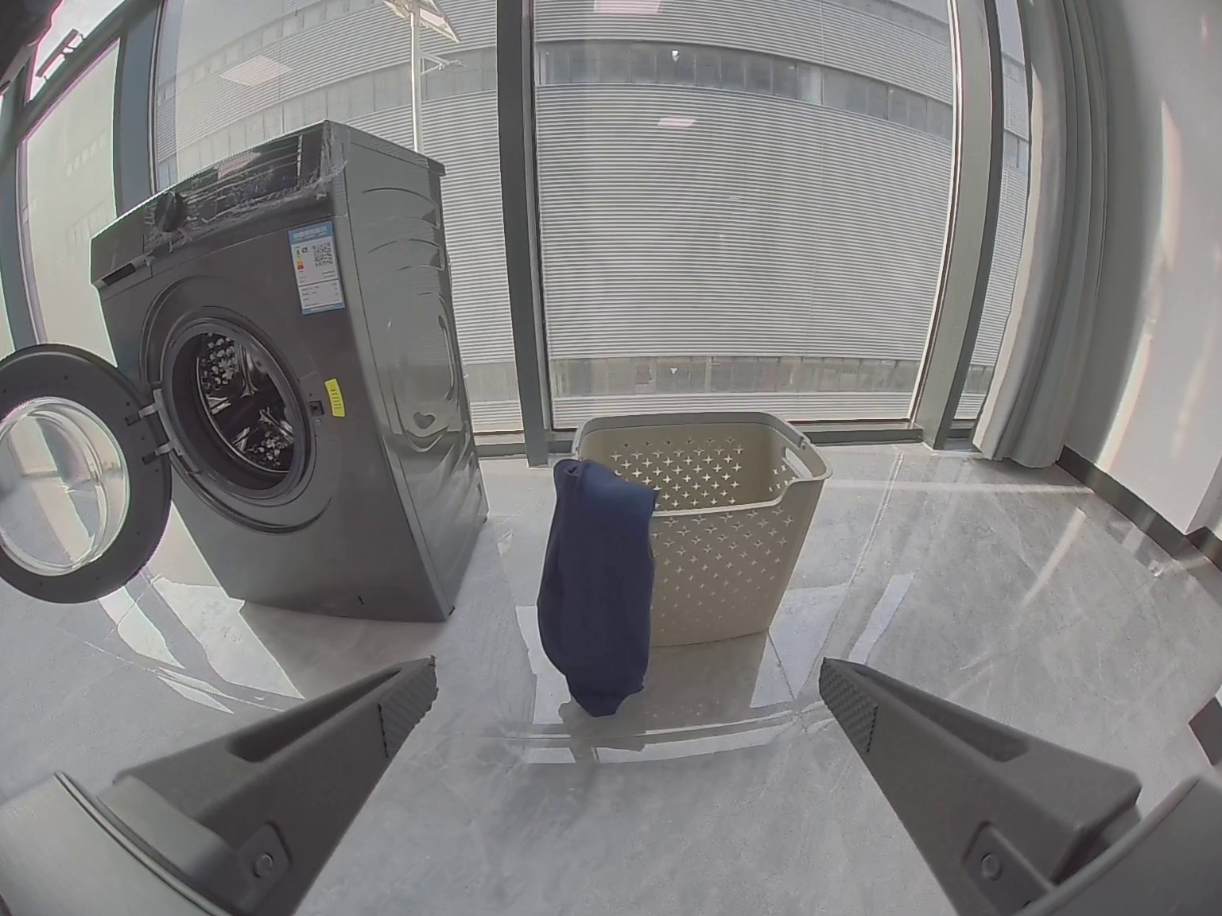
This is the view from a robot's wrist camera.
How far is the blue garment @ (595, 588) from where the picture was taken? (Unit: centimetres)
It's about 52.6 centimetres away.
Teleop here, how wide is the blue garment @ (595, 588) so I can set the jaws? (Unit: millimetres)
Roughly 153 millimetres.
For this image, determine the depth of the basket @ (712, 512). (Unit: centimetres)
About 54.5 centimetres from the camera.
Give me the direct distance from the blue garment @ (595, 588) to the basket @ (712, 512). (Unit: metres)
It's about 0.185 metres.
